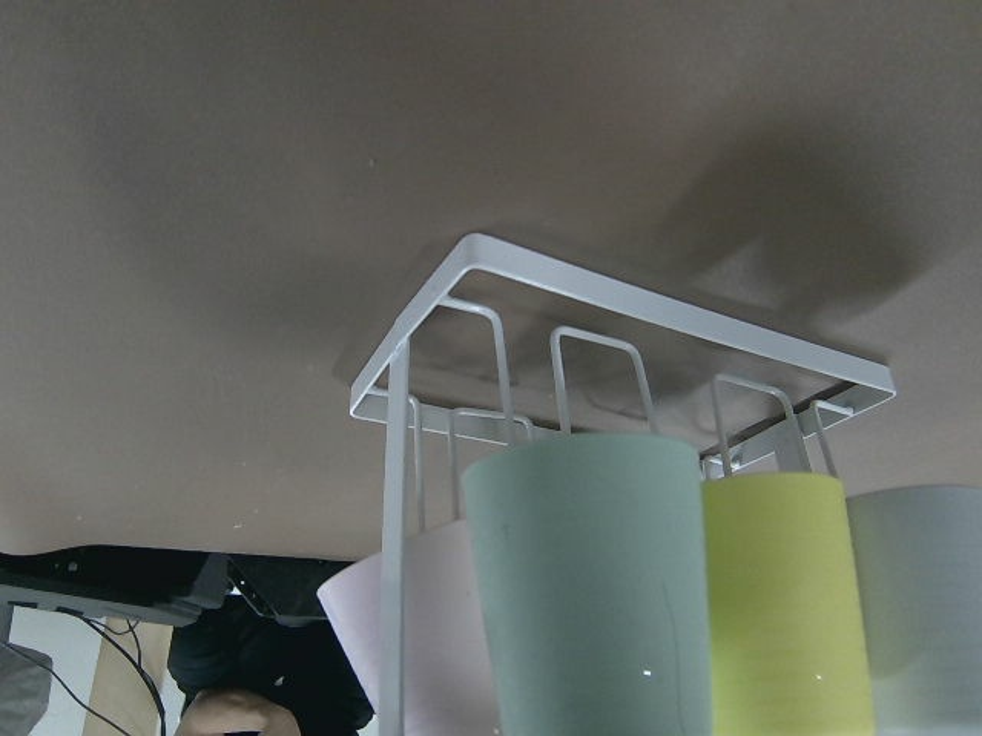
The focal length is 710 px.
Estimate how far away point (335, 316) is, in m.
0.291
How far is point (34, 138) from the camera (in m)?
0.206
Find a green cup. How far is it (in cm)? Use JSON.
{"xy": [585, 522], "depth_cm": 19.1}
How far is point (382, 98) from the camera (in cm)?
19.6
